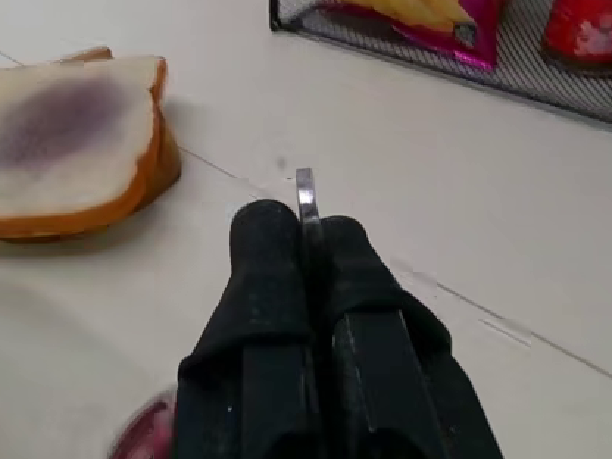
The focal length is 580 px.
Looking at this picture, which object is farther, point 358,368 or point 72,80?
point 72,80

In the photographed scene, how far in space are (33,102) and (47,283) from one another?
0.354ft

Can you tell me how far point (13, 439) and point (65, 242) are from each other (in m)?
0.097

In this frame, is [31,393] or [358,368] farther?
[31,393]

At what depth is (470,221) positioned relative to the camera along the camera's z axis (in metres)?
0.285

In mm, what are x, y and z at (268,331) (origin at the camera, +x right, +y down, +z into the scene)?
(-4, 11, 65)

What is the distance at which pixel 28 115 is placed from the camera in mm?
281

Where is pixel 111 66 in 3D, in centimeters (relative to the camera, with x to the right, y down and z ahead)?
(-11.0, -9.2, 31.5)

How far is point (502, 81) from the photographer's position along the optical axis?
1.215ft

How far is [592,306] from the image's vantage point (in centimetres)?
25.1

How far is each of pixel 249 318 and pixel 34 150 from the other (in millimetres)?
234

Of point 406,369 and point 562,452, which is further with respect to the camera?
point 562,452

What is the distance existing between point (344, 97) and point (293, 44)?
78mm

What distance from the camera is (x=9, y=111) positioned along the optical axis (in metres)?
0.285

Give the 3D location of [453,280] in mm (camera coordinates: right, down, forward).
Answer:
(62, 21, 257)

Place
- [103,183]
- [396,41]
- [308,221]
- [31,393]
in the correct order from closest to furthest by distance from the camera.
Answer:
[308,221] < [31,393] < [103,183] < [396,41]

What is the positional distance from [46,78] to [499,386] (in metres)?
0.271

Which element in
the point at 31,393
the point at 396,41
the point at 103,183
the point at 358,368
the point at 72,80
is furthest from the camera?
the point at 396,41

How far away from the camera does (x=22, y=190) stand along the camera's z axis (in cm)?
24.2

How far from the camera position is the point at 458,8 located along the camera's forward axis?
35.5cm

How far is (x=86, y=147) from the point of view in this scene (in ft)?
0.865

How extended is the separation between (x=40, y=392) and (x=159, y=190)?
0.114 m

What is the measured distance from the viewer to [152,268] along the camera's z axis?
0.825 feet
